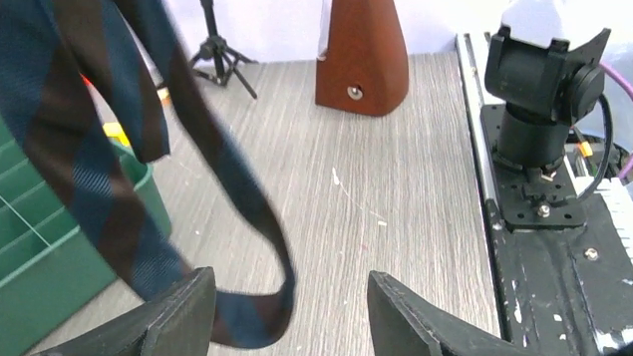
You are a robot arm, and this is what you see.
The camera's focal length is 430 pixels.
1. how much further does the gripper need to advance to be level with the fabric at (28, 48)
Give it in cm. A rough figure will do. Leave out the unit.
5
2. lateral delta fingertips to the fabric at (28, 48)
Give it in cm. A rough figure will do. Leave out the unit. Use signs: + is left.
+8
